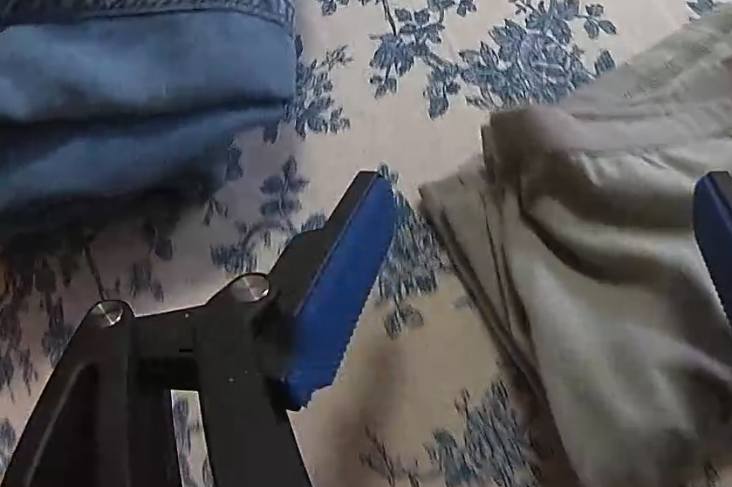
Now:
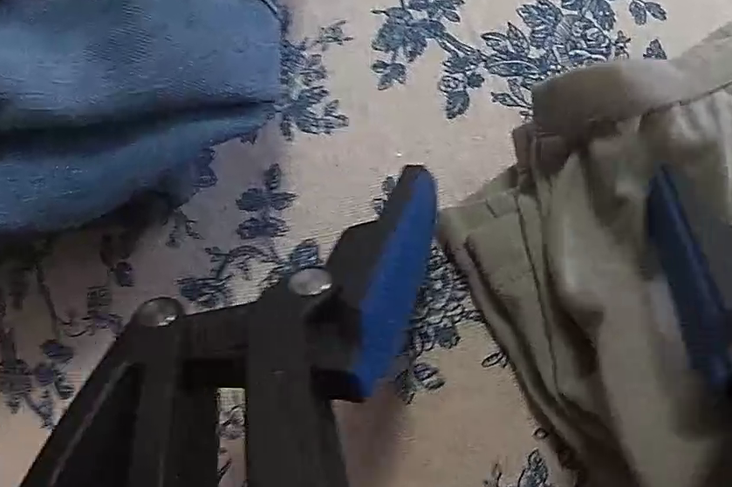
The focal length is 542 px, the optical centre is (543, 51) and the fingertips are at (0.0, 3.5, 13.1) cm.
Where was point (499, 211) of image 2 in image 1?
[469, 186]
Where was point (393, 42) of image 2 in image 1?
[387, 60]
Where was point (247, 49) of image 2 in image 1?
[271, 59]
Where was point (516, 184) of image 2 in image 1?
[482, 169]
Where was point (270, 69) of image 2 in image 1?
[289, 76]
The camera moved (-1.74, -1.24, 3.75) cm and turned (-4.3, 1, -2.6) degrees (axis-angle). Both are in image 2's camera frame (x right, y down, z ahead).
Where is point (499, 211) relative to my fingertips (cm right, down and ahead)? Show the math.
Same point in image 1: (469, 186)
Lens distortion: small
With the camera's turn undone = (469, 186) rotated by (4.3, -1, 2.6) degrees = (455, 140)
Parallax in y = 140 - 211 = -71 px
Pixels from centre = 140 - 51 = 89 px
Depth = (focal length × move down - pixels from centre × move ahead) / parallax = (542 × (-1.24) - 89 × 3.75) / (-71) = (-672.08 - 333.75) / (-71) = -1005.83 / (-71) = 14.2 cm
Right of the camera = (x - centre x) × depth / focal length = (499 - 543) × 14.2 / 542 = -1.2 cm
Down from the camera = (y - centre y) × depth / focal length = (211 - 51) × 14.2 / 542 = 4.2 cm
From the fingertips = (right, down, depth) - fingertips = (-1.2, 4.2, 14.2) - (0.0, 3.5, 13.1) = (-1.2, 0.7, 1.1) cm
If I closed now, would that point be between the fingertips? maybe
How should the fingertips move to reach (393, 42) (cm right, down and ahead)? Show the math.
Same point in image 1: (387, 60)
Lens distortion: small
With the camera's turn undone = (387, 60) rotated by (4.3, -1, 2.6) degrees = (377, 12)
Parallax in y = 12 - 42 = -30 px
Pixels from centre = 12 - 51 = -39 px
Depth = (focal length × move down - pixels from centre × move ahead) / parallax = (542 × (-1.24) - (-39) × 3.75) / (-30) = (-672.08 - (-146.25)) / (-30) = -525.83 / (-30) = 17.5 cm
Right of the camera = (x - centre x) × depth / focal length = (393 - 543) × 17.5 / 542 = -4.8 cm
Down from the camera = (y - centre y) × depth / focal length = (42 - 51) × 17.5 / 542 = -0.3 cm
From the fingertips = (right, down, depth) - fingertips = (-4.8, -0.3, 17.5) - (0.0, 3.5, 13.1) = (-4.8, -3.8, 4.4) cm
If I closed now, would that point be between the fingertips? no
